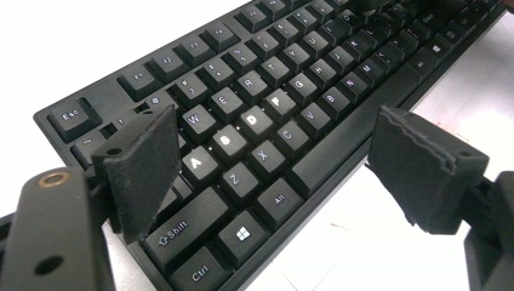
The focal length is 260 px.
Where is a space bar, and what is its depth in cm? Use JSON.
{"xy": [318, 165], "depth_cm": 13.8}
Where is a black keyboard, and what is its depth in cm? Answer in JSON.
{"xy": [277, 79], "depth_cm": 15.3}
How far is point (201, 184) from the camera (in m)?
0.126
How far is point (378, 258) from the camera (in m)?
0.139
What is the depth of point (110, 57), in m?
0.168
